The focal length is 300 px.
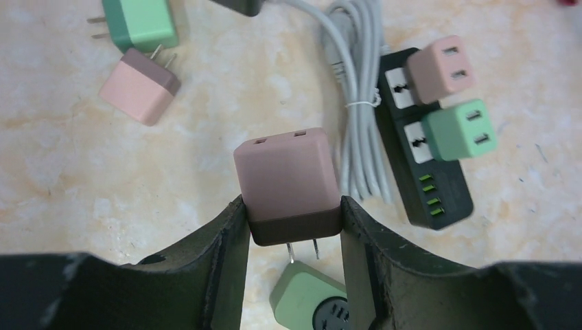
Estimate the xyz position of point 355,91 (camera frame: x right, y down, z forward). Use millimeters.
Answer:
(48, -60, 239)

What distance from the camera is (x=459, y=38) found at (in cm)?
21.4

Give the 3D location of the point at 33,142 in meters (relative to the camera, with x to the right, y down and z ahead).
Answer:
(-0.206, -0.018, 0.229)

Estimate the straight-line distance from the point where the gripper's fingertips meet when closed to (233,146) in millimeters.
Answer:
126

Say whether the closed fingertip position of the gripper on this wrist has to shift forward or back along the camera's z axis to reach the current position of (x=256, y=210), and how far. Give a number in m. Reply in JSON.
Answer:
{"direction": "back", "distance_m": 0.024}

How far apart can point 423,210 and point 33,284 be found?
0.26m

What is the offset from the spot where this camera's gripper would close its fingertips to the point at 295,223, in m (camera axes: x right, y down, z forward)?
(0.000, 0.005, -0.023)

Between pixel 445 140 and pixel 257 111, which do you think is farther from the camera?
pixel 257 111

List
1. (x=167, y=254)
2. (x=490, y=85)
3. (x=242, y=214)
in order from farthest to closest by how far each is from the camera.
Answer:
1. (x=490, y=85)
2. (x=242, y=214)
3. (x=167, y=254)

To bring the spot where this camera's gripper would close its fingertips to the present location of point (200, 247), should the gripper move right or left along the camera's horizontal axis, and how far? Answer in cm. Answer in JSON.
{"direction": "left", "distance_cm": 2.7}

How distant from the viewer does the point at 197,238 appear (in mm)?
90

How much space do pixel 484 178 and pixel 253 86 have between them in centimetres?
24.7

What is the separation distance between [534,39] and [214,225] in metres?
0.39

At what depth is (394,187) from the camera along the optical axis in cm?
28.1

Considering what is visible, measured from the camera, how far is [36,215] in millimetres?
228

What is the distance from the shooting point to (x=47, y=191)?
23.0cm

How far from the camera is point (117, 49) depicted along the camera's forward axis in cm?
24.4

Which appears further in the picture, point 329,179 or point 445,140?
point 445,140

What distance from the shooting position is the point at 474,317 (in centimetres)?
4.2

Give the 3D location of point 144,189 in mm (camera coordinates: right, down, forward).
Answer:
(-124, 20, 242)

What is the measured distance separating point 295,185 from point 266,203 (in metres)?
0.01

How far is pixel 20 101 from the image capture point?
0.23m

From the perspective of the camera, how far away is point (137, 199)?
241 mm

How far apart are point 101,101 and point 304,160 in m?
0.21

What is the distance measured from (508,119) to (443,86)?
0.15 meters

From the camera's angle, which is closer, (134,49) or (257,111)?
(134,49)

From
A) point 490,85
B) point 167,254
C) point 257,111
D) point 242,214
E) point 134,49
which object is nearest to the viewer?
point 167,254
